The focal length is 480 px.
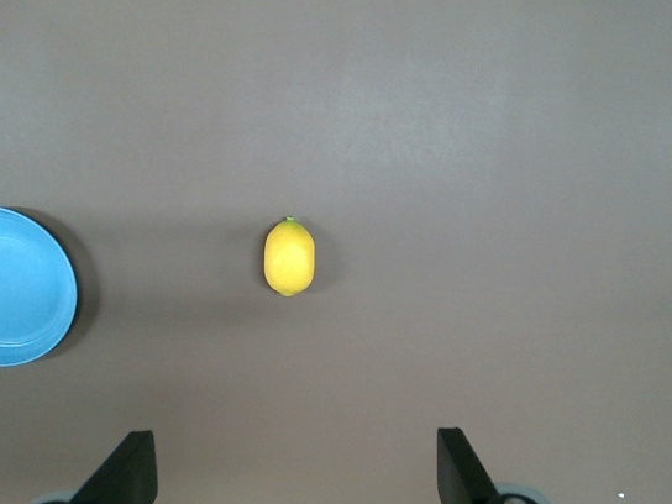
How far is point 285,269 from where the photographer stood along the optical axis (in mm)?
536

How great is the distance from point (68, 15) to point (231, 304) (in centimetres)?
38.1

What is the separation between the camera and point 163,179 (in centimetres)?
57.2

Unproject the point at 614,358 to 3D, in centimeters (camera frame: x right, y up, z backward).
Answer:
(37.4, -14.4, -63.9)

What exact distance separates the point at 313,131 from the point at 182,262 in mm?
227

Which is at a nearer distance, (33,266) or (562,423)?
(33,266)

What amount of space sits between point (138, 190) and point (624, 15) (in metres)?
0.609

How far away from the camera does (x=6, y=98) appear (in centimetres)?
54.8

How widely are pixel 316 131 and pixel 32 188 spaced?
349 mm

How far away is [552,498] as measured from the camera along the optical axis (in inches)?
26.47

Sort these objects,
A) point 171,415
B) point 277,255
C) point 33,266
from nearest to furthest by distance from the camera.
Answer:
point 277,255 → point 33,266 → point 171,415

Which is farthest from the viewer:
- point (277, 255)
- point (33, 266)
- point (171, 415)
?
point (171, 415)

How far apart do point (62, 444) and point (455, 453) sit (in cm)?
66.9

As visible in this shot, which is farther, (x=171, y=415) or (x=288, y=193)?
(x=171, y=415)

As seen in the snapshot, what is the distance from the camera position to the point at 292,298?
60.5 cm

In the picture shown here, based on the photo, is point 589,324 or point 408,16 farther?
point 589,324

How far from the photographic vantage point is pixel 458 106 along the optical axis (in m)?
0.572

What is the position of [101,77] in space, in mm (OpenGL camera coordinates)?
(-271, 202, -549)

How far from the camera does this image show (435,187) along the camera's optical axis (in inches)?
23.16

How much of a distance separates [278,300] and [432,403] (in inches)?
9.83

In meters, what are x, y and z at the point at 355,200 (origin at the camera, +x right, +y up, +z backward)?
(0.023, 0.062, -0.587)

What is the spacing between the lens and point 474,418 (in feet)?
2.117

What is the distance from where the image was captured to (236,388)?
623 mm
